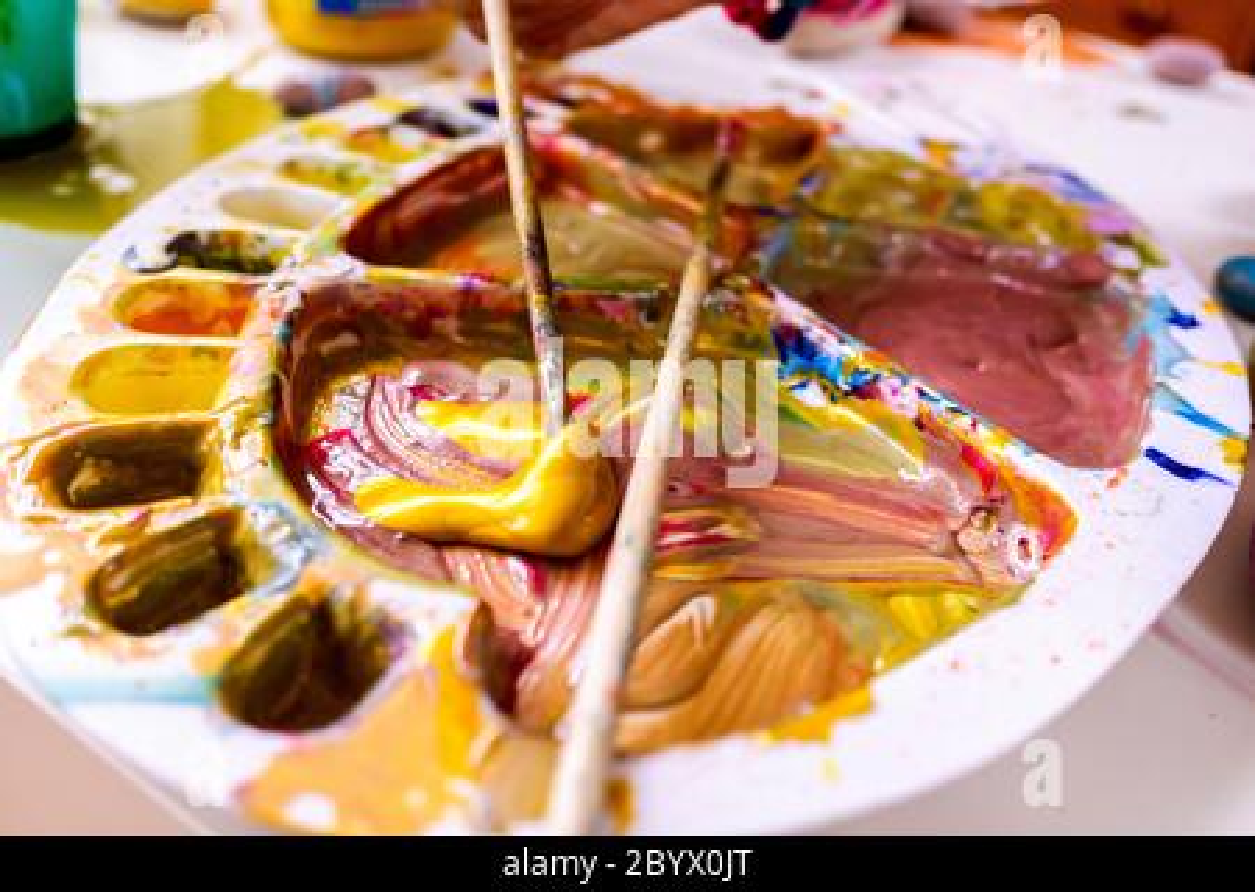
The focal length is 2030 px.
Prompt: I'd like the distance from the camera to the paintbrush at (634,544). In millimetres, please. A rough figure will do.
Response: around 471 mm

